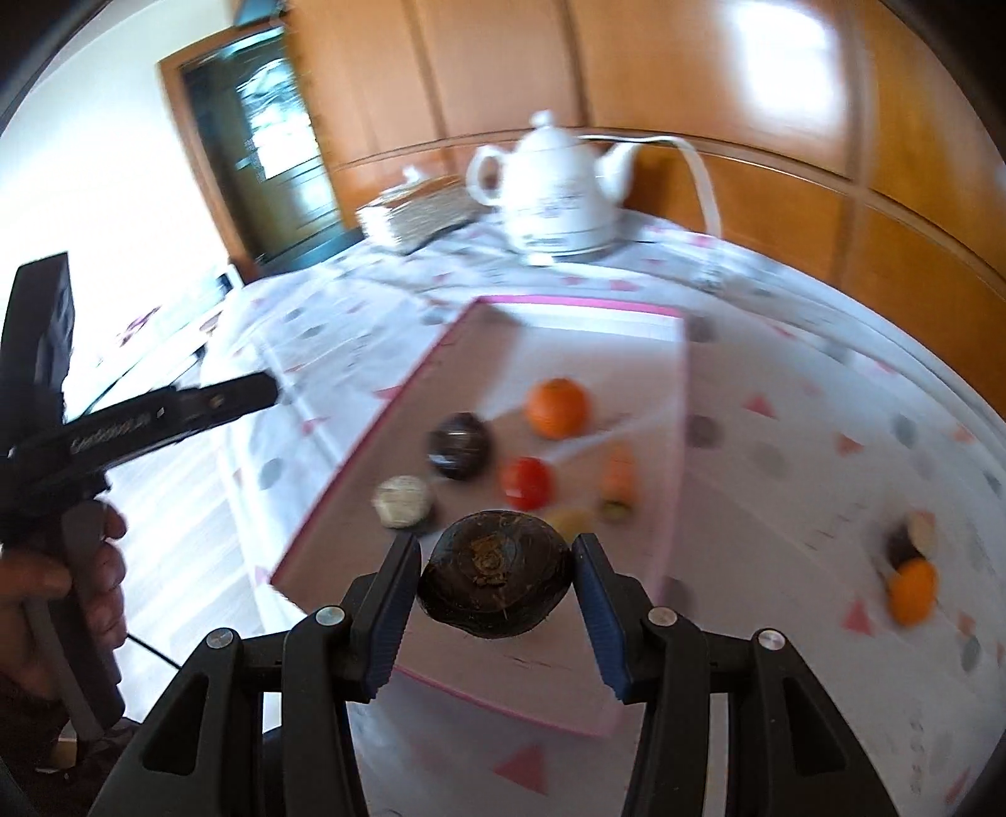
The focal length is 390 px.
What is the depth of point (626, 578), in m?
0.091
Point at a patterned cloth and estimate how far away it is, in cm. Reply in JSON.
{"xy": [825, 427], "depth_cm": 21.5}
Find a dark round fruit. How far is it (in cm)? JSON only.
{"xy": [497, 571], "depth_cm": 10.5}
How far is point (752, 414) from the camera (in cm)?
23.4
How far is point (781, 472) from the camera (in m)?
0.202
